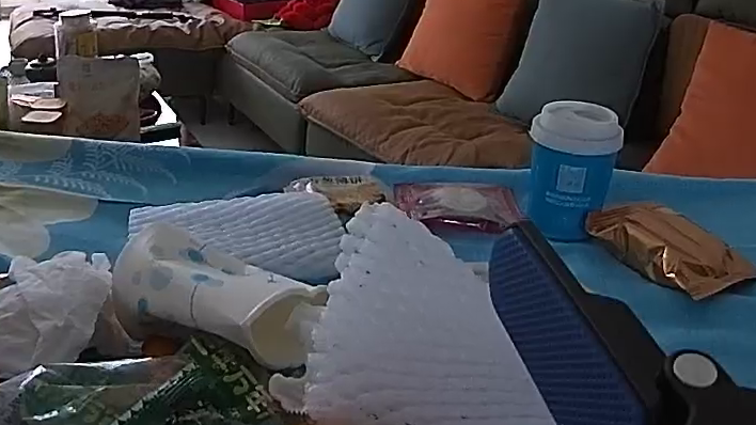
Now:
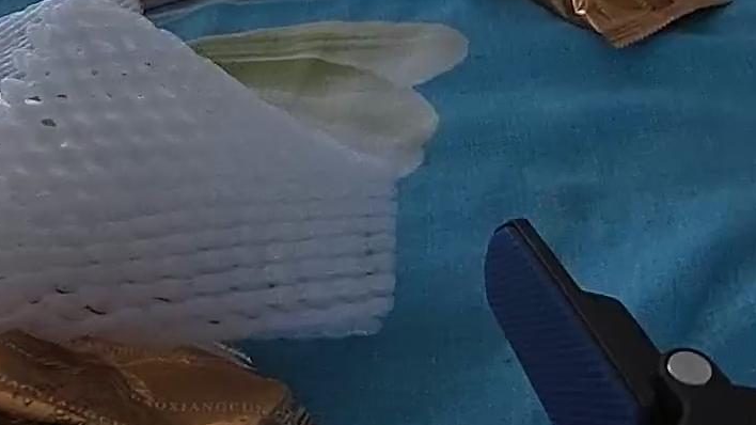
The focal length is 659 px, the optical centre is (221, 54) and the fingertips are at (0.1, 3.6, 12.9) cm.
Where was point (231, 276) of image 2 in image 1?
[502, 408]
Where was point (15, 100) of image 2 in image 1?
[357, 272]
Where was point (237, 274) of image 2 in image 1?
[505, 407]
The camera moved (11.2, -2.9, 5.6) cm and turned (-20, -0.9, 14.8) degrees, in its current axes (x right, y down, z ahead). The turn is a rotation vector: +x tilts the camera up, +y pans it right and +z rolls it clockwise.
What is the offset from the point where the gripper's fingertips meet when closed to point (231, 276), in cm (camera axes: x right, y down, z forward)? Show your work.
Same point in image 1: (502, 408)
Lens distortion: too large to triangulate
Depth by eye ~ 14.5 cm
Right of the camera ~ 0.2 cm
Down from the camera ~ 5.1 cm
From the fingertips = (right, down, depth) - fingertips = (0.2, 5.1, 14.5) - (0.1, 3.6, 12.9) = (0.1, 1.5, 1.6) cm
Would the fingertips close on that exact spot? maybe
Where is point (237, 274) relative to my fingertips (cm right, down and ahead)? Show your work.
Same point in image 1: (505, 407)
Lens distortion: too large to triangulate
Depth by eye ~ 14.5 cm
Right of the camera ~ 0.4 cm
Down from the camera ~ 5.1 cm
From the fingertips = (right, down, depth) - fingertips = (0.4, 5.1, 14.5) - (0.1, 3.6, 12.9) = (0.3, 1.5, 1.6) cm
Would the fingertips close on that exact spot? maybe
